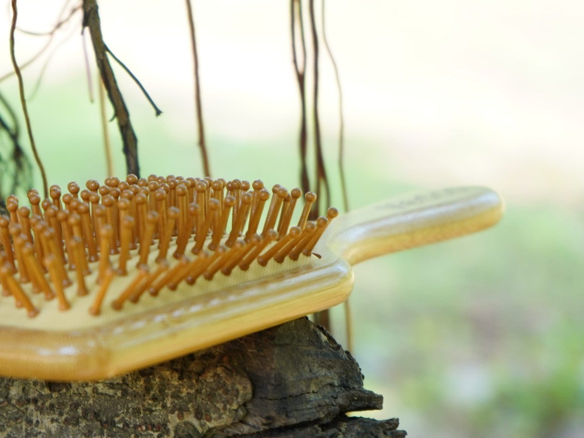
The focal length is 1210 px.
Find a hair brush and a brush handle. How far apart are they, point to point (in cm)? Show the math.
Hair brush: pixel (141, 271), depth ≈ 30.5 cm
Brush handle: pixel (413, 220), depth ≈ 43.8 cm
Gap across the image ≈ 9.6 cm
Depth gap = 43.8 - 30.5 = 13.3 cm
Distance = √(gap across the image² + depth gap²) = √(9.6² + 13.3²) = 16.4 cm
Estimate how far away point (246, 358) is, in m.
0.337
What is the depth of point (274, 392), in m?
0.334
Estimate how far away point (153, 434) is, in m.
0.340
